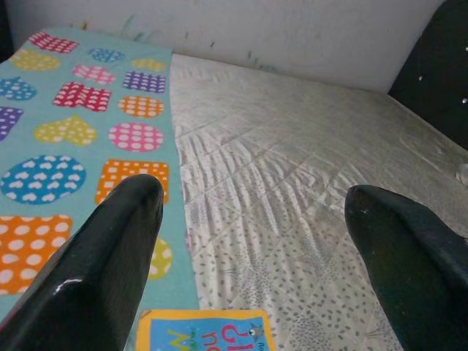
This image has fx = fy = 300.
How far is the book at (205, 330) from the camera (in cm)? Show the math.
Real span ≈ 17.4 cm
Edges: (137, 330), (270, 330)
Span in the image = 270 - 137 = 133 px
Depth = focal length × real span / span in the image = 300 × 17.4 / 133 = 39.2 cm
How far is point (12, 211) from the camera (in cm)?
46.1
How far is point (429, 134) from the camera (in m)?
1.26
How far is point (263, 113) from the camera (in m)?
0.99
